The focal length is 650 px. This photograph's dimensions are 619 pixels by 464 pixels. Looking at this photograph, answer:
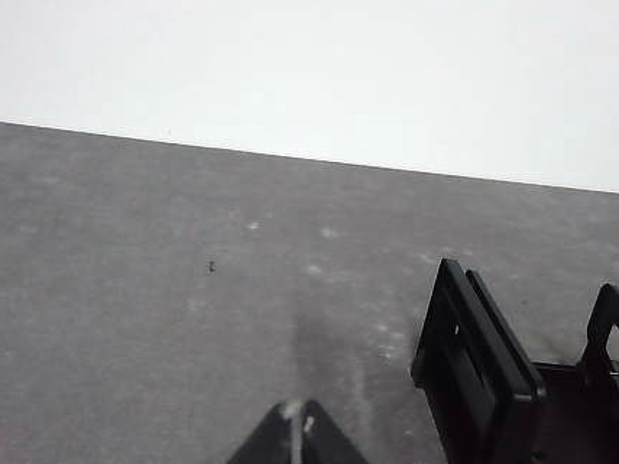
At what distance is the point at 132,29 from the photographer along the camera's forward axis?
0.687 metres

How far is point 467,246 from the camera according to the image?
0.580 m

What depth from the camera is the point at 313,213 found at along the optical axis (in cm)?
60.2

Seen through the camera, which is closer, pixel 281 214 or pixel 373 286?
pixel 373 286

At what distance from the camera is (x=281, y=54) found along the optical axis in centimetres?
70.0

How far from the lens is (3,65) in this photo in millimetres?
698

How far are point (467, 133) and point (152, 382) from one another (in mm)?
507

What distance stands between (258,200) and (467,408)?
34.9cm

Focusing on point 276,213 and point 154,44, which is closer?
point 276,213

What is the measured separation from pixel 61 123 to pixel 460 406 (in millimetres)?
571

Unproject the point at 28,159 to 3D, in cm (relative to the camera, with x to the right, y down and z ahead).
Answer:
(-26.7, -6.9, 62.6)

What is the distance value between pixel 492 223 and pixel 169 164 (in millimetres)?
326

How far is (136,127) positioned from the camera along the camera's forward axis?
2.390ft

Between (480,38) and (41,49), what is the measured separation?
457mm

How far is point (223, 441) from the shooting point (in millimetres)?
315

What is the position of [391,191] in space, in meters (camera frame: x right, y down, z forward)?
(0.085, -0.042, 0.685)

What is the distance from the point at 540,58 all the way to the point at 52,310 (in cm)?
55.6

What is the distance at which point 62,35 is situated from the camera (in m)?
0.687

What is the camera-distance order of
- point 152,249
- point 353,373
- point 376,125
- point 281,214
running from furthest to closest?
point 376,125
point 281,214
point 152,249
point 353,373

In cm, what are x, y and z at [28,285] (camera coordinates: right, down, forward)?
(-18.2, 3.5, 42.2)

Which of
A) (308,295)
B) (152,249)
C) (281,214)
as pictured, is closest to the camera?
(308,295)

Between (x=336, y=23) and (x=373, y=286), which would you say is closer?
(x=373, y=286)

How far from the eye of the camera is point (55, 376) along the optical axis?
0.343 meters
